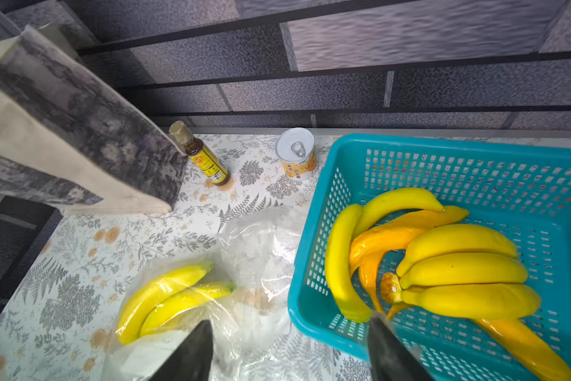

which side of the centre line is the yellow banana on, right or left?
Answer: right
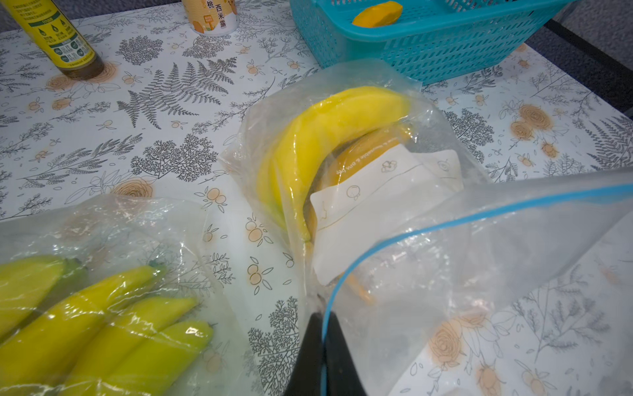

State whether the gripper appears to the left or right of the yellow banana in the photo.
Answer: right
